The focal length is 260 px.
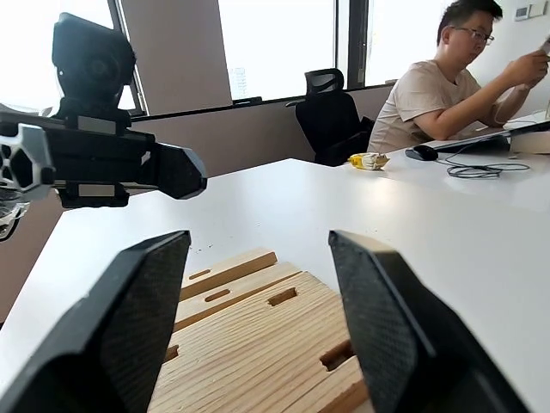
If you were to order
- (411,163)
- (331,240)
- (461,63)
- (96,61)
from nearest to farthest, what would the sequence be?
(331,240)
(96,61)
(411,163)
(461,63)

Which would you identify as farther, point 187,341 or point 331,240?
point 187,341

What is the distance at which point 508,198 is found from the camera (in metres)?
0.455

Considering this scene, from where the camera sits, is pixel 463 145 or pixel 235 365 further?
pixel 463 145

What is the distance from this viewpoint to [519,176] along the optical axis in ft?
1.750

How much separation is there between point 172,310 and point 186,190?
103 millimetres

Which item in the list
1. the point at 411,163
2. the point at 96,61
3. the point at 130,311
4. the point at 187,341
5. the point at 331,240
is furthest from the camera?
the point at 411,163

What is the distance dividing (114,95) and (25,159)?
7.4cm

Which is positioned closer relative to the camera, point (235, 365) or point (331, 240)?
point (331, 240)

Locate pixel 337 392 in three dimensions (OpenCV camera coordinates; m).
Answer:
(0.045, 0.116, 0.177)

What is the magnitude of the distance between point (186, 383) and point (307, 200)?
43.7cm

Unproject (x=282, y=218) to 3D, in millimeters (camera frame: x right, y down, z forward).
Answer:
(22, -4, 503)

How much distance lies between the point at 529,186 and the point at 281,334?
0.570m

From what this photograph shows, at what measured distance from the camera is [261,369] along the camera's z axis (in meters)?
0.199

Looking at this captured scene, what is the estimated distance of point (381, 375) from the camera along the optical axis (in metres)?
0.065

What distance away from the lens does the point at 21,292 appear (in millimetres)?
374

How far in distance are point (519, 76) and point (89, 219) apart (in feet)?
4.177

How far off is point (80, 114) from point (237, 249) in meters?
0.284

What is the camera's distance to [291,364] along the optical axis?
20.0cm

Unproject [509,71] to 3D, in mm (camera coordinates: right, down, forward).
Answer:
(742, -464, 798)

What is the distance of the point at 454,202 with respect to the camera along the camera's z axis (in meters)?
0.463

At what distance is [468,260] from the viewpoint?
323mm

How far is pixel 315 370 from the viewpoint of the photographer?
0.194 meters
